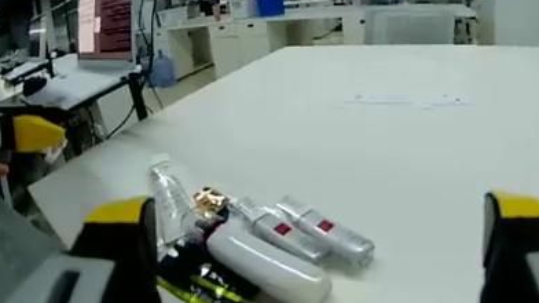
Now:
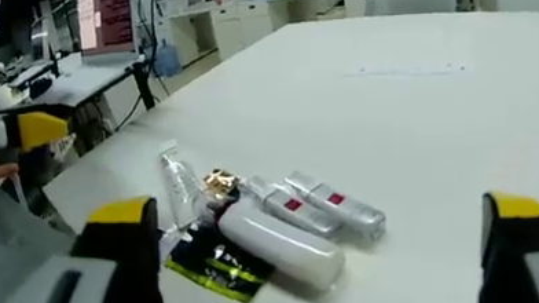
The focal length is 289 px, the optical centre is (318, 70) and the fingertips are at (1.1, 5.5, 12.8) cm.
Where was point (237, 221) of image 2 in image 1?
[225, 241]
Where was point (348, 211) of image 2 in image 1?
[337, 238]
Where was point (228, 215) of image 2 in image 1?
[217, 235]
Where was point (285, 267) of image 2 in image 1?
[271, 290]
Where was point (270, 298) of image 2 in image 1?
out of view
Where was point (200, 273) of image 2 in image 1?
[184, 289]
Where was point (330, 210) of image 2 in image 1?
[319, 236]
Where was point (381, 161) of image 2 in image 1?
[372, 191]
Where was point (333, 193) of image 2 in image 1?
[323, 220]
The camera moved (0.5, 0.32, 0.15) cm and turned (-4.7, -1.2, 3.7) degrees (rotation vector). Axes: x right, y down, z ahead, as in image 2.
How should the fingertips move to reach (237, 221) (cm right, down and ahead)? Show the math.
In image 1: (225, 241)
Lens distortion: too large to triangulate
Depth ≈ 23.6 cm
Right of the camera ≈ -7.6 cm
Down from the camera ≈ 14.1 cm
From the fingertips = (right, down, depth) − fingertips = (-7.6, 14.1, 23.6) − (1.1, 5.5, 12.8) = (-8.7, 8.6, 10.8) cm
Would the fingertips close on that exact spot? no
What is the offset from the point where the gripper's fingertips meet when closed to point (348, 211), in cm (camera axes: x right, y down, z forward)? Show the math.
In image 1: (337, 238)
Lens distortion: too large to triangulate
Depth ≈ 24.6 cm
Right of the camera ≈ 2.8 cm
Down from the camera ≈ 13.2 cm
From the fingertips = (right, down, depth) − fingertips = (2.8, 13.2, 24.6) − (1.1, 5.5, 12.8) = (1.7, 7.7, 11.8) cm
Would the fingertips close on that exact spot? no
